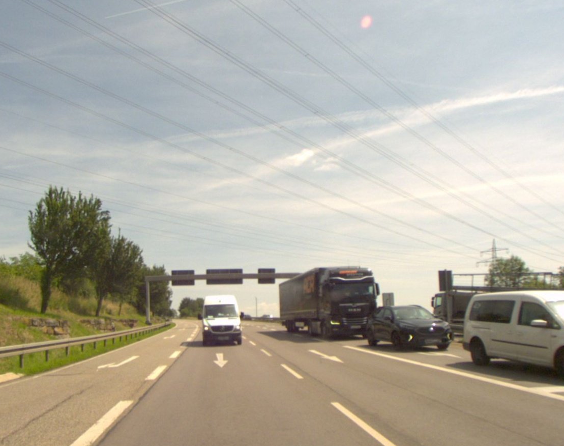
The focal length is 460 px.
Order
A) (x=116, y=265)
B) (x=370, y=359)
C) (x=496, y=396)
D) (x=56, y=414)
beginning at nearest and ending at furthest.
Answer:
1. (x=56, y=414)
2. (x=496, y=396)
3. (x=370, y=359)
4. (x=116, y=265)

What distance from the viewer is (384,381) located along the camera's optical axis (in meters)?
10.4

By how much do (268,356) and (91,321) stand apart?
18.7m

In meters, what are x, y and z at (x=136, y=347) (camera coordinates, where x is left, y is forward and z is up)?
(7.72, 22.81, -6.44)

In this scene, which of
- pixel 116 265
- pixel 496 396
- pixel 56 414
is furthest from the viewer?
pixel 116 265

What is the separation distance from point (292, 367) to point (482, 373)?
4.80 m

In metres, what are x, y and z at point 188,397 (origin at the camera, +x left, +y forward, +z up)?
(1.90, 8.75, -3.49)

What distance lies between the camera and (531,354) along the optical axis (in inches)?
403

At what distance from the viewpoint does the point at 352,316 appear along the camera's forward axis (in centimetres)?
2390

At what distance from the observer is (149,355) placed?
18704mm

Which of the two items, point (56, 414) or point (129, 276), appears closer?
point (56, 414)

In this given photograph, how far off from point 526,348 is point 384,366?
3.69 meters

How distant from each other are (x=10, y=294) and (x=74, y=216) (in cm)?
515

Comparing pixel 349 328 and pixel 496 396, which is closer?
pixel 496 396

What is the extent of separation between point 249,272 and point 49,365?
45.9 m

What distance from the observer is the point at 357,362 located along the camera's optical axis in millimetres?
14139

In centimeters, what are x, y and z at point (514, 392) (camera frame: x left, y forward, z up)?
(-426, 884, -317)

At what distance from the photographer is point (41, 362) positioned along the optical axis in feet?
51.3

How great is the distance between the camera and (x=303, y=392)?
358 inches

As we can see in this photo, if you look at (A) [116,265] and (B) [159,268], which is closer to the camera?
(A) [116,265]

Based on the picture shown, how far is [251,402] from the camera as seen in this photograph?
811cm

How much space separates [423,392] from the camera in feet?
29.4

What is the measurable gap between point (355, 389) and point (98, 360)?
11.5 m
